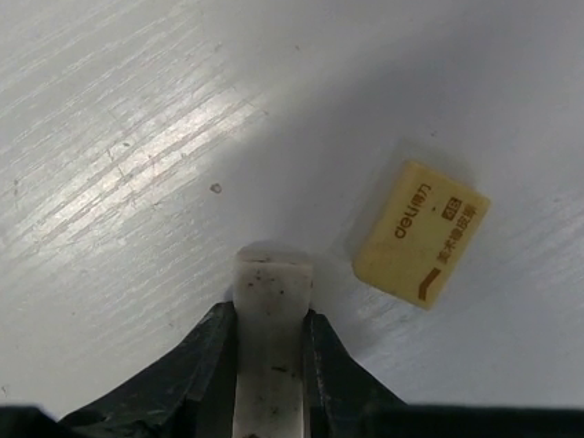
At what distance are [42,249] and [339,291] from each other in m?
0.08

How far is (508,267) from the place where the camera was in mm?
148

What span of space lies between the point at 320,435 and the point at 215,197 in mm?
78

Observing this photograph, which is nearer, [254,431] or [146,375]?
[146,375]

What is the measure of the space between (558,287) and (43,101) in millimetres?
145

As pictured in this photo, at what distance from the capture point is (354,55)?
135mm

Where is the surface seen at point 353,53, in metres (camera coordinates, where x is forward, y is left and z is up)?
(0.135, -0.015, 0.040)

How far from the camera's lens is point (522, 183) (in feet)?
0.47

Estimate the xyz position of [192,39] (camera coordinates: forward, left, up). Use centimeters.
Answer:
(13.3, 2.4, 4.3)

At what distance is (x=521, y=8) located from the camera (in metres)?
0.13

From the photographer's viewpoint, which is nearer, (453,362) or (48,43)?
(48,43)

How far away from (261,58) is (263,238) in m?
0.04

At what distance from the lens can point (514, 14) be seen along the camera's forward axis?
5.24 inches

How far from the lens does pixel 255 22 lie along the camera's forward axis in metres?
0.13

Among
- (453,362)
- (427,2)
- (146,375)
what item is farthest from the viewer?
(453,362)

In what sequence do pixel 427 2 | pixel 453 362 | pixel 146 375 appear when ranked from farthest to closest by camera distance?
pixel 453 362 → pixel 427 2 → pixel 146 375

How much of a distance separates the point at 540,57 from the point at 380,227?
57 millimetres

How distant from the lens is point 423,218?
0.13 m

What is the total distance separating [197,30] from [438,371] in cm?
11.3

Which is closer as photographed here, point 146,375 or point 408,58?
point 146,375

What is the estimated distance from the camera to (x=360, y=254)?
14.1 cm

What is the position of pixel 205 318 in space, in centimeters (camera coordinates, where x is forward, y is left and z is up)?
(13.3, 2.1, -2.5)

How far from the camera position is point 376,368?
0.505 ft
